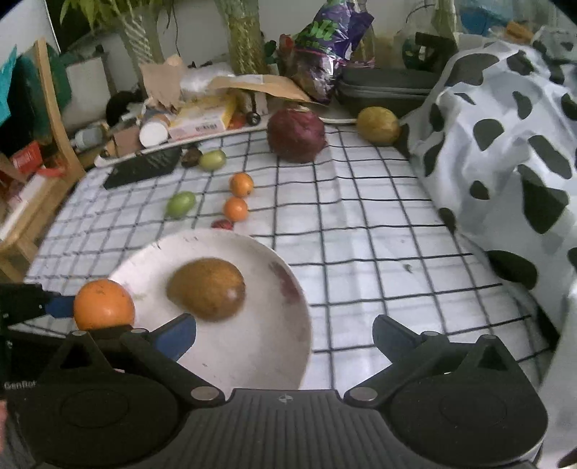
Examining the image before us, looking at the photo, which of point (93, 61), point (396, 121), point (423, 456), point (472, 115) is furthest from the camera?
point (93, 61)

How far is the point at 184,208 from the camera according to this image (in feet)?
0.981

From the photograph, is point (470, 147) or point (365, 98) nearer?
point (470, 147)

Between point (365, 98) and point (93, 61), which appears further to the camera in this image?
point (93, 61)

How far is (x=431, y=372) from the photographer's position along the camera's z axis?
6.7 centimetres

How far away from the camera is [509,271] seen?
0.601ft

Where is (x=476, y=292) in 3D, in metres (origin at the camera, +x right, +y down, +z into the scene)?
(0.173, 0.037, 0.197)

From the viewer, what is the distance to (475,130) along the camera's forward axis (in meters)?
0.235

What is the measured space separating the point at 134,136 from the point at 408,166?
1.507ft

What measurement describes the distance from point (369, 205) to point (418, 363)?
0.230 metres

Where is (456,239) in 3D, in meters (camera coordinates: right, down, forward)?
(0.176, -0.012, 0.237)

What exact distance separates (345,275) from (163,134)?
15.63 inches

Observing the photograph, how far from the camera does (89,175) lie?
0.435m

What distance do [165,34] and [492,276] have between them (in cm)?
123.5

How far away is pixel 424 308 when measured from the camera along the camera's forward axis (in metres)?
0.197

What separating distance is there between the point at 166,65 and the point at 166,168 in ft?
0.887

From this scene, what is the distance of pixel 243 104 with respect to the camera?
0.442 meters

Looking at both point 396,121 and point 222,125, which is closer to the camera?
point 396,121

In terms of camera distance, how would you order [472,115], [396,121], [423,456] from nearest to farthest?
[423,456] → [472,115] → [396,121]

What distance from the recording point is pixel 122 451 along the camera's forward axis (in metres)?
0.032

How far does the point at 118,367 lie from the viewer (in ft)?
0.243

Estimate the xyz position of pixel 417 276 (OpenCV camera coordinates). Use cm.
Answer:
(11.7, 2.2, 21.7)

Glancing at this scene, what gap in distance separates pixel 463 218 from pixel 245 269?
0.226m
